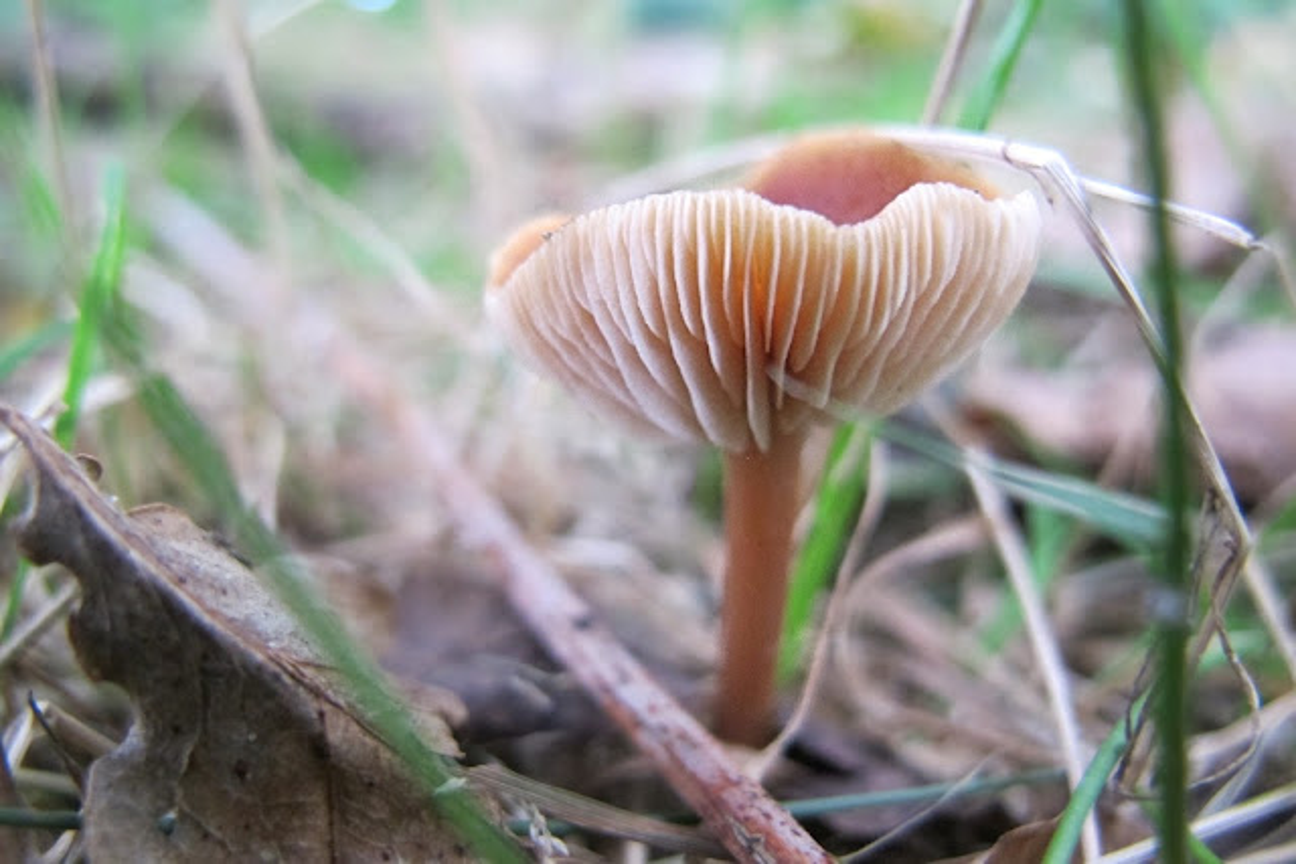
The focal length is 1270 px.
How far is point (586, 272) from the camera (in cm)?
8.7
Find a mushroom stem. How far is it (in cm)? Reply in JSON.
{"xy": [756, 585], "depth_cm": 10.1}
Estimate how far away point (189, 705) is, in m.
0.083
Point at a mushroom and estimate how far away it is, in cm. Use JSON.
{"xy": [766, 330], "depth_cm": 9.1}
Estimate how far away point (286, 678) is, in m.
0.084
